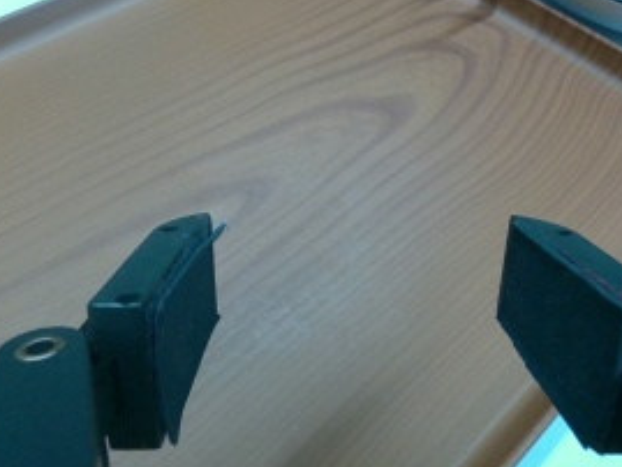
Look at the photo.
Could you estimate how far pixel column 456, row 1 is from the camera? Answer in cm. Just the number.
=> 25.4
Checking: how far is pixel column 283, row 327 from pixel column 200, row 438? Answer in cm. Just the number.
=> 4.1
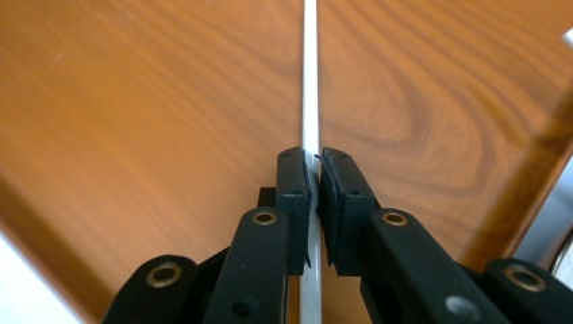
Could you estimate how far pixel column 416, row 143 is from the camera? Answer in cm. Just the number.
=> 11.8
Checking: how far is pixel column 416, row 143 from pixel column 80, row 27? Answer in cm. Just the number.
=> 15.3
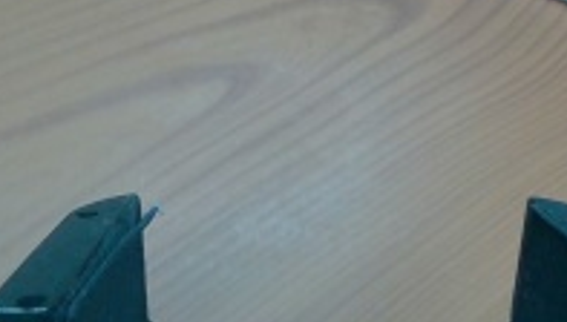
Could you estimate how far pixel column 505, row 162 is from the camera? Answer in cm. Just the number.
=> 20.0
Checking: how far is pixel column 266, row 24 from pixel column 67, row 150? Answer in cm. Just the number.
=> 8.2
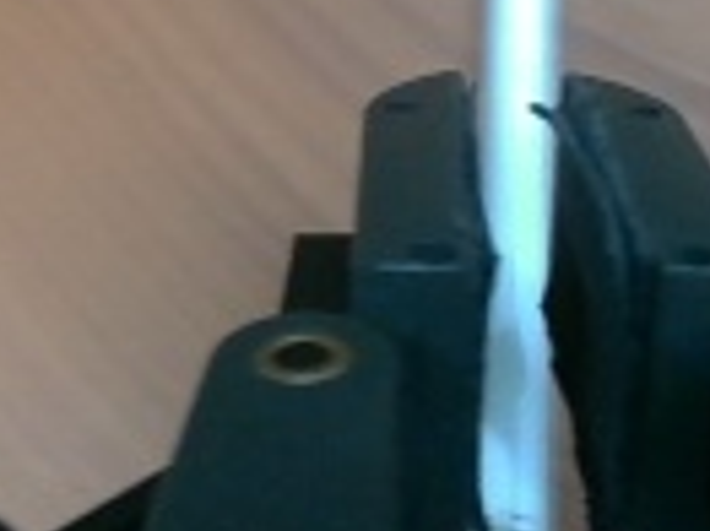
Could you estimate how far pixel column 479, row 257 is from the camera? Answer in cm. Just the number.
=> 7.7
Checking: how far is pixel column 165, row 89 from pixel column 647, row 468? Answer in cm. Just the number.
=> 7.7
